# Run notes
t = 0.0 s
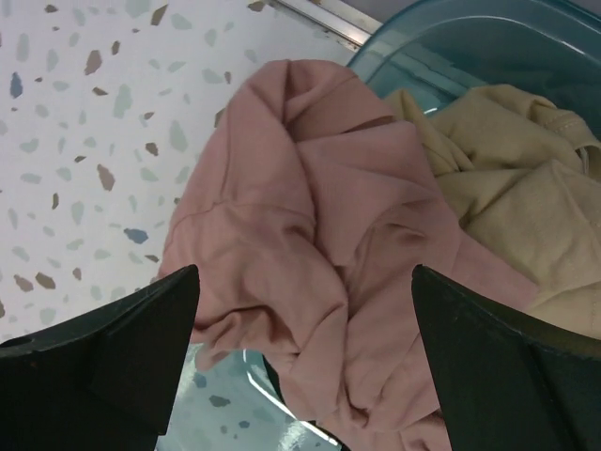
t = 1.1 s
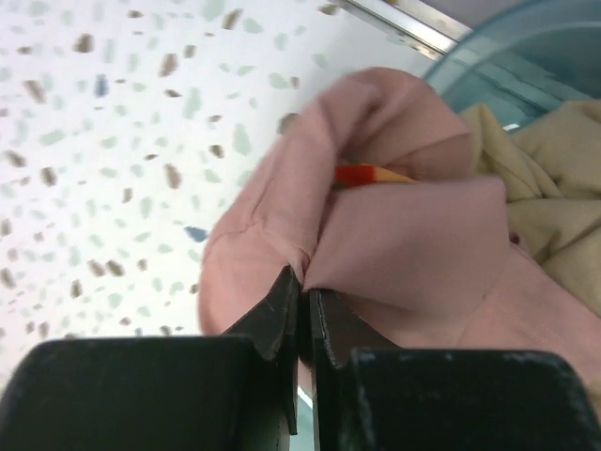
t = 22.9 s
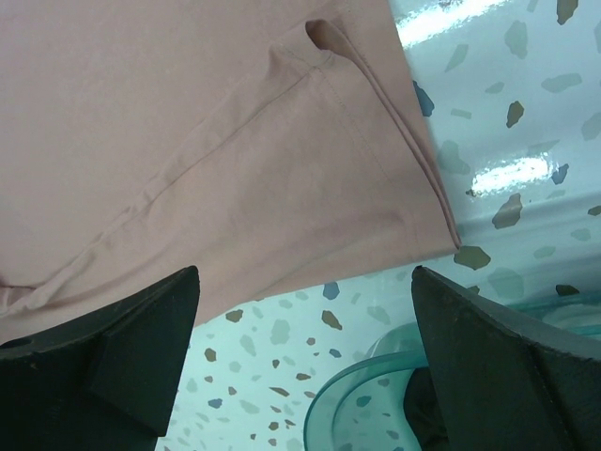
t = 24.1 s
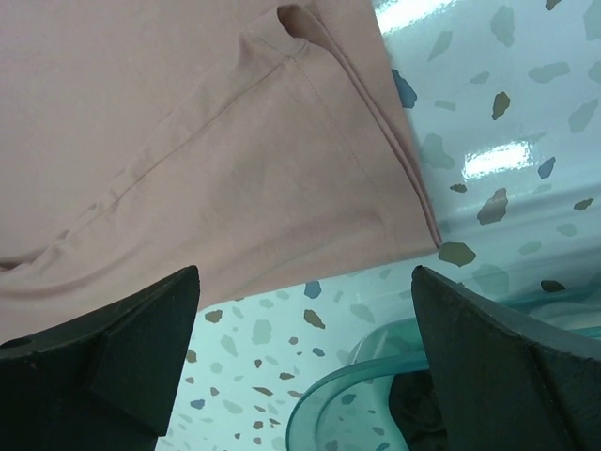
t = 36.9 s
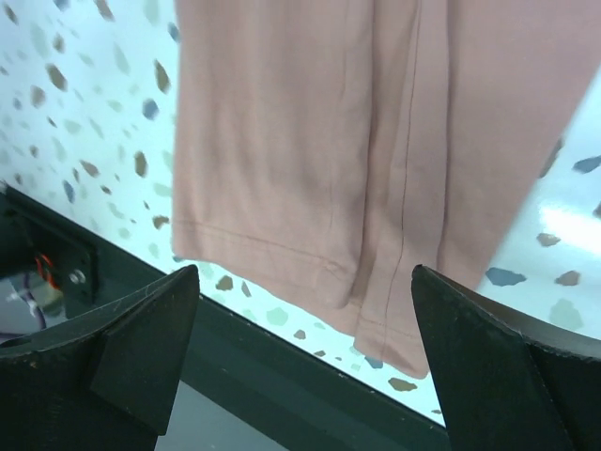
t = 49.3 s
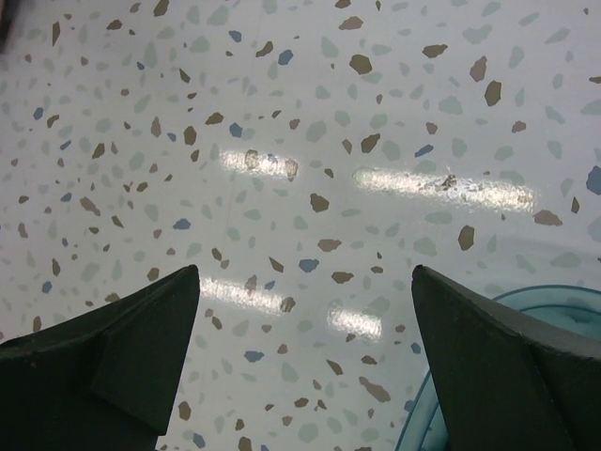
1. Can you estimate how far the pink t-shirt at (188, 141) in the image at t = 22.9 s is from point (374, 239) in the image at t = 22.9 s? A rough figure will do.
Around 0.14 m
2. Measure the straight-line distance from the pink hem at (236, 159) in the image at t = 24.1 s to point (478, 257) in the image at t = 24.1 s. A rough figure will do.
Around 0.16 m
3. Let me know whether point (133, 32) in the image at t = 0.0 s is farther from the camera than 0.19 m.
Yes
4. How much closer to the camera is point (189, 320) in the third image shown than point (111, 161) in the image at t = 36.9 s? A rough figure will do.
0.16 m
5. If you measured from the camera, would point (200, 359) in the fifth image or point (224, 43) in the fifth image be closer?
Point (224, 43) in the fifth image
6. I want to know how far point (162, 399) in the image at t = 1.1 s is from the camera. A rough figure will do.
Around 0.03 m
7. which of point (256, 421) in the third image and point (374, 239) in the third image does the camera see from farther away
Point (256, 421) in the third image
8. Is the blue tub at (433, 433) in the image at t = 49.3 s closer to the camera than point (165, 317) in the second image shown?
Yes
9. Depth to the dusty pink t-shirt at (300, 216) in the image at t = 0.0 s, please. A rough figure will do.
Around 0.17 m
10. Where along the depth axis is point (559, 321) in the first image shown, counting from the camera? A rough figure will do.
Around 0.20 m
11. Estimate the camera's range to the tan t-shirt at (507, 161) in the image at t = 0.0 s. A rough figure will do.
Around 0.22 m
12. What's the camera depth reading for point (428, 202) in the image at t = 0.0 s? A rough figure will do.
Around 0.17 m
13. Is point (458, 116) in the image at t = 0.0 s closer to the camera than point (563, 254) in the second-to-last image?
No
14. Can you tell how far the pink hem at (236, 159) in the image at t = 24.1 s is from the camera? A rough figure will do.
Around 0.23 m
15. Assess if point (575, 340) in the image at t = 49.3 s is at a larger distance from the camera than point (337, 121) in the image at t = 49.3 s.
No
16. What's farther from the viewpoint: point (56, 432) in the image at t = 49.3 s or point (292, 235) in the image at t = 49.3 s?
Point (292, 235) in the image at t = 49.3 s
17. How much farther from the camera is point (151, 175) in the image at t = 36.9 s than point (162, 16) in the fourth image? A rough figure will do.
0.08 m
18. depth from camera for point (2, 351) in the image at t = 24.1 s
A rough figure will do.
Around 0.06 m
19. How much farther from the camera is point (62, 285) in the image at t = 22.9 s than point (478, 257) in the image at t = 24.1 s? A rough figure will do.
0.14 m
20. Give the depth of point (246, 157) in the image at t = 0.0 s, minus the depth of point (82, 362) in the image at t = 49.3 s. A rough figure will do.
0.10 m
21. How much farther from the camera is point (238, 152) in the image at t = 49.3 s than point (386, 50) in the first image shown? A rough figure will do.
0.16 m
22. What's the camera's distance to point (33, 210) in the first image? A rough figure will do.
Around 0.32 m
